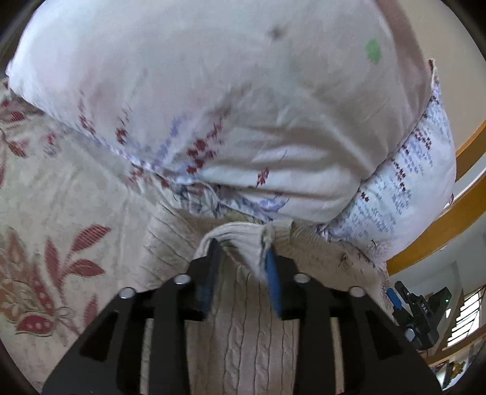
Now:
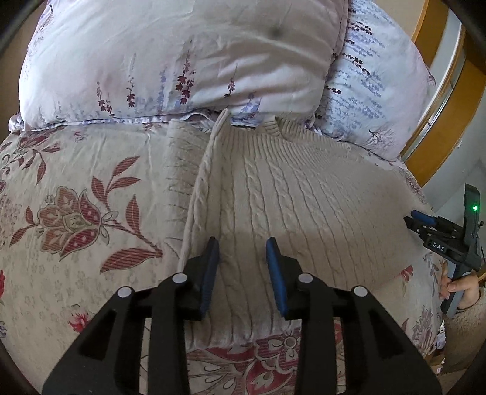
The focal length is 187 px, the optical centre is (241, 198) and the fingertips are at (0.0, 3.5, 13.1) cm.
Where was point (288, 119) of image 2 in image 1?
[304, 225]
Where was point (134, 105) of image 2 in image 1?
[124, 144]
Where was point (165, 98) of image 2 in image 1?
[169, 157]
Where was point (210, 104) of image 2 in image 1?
[224, 183]
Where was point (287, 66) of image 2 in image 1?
[337, 170]
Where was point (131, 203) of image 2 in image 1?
[90, 305]
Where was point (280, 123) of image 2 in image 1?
[293, 228]
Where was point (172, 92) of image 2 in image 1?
[180, 155]
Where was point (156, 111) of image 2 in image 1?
[151, 162]
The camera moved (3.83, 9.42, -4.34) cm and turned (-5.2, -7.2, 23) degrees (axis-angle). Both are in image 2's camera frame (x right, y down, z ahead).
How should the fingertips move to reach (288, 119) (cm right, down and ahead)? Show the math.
Match in image 1: (304, 225)
Lens distortion: too large to triangulate
Depth ≈ 25.8 cm
Right of the camera ≈ 7.0 cm
Down from the camera ≈ -11.9 cm
Offset = (right, down, depth) - fingertips = (7.0, -11.9, 25.8) - (0.0, 3.5, 13.1) = (7.0, -15.4, 12.7) cm
If I closed now, would that point be between the fingertips? no
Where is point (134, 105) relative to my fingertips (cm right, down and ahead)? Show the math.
Match in image 1: (124, 144)
Lens distortion: too large to triangulate
Depth ≈ 17.7 cm
Right of the camera ≈ -12.9 cm
Down from the camera ≈ -11.2 cm
Offset = (right, down, depth) - fingertips = (-12.9, -11.2, 17.7) - (0.0, 3.5, 13.1) = (-12.9, -14.7, 4.6) cm
If I closed now, would that point be between the fingertips? no
